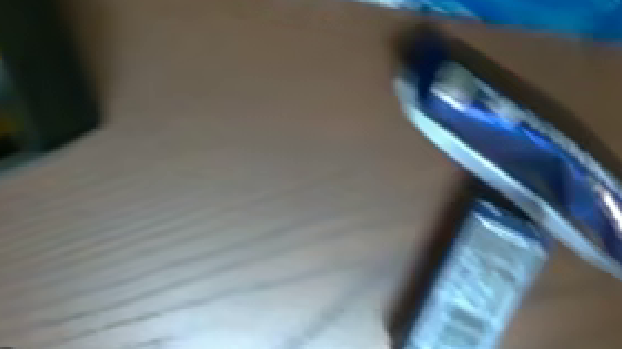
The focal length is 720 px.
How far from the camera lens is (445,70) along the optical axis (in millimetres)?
286

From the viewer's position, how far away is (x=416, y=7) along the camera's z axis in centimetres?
27.3

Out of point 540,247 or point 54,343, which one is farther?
point 54,343

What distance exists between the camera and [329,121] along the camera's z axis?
0.310 metres

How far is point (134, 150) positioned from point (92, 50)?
0.145ft

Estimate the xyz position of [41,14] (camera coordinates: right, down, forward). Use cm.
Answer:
(-10.1, -6.1, 27.9)

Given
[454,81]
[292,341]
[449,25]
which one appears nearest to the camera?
[454,81]

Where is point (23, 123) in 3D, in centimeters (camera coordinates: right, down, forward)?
(-8.8, -1.6, 22.9)

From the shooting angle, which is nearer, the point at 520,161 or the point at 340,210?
the point at 520,161

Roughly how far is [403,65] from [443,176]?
52 millimetres

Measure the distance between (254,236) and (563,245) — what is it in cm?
14.0

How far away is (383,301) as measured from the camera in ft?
1.067

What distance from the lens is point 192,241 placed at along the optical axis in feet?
1.039

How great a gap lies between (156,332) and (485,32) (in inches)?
7.60

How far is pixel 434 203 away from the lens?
0.318 metres

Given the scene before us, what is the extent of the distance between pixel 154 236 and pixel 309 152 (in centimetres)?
7.5

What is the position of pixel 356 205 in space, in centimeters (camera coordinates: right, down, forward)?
(2.1, 1.3, 31.7)

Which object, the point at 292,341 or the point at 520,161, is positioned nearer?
the point at 520,161

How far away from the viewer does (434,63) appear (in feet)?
0.955

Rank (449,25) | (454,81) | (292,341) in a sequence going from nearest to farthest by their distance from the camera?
1. (454,81)
2. (449,25)
3. (292,341)

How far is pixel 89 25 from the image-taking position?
0.977 ft

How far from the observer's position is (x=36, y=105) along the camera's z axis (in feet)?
0.791

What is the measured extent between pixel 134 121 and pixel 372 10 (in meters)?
0.110
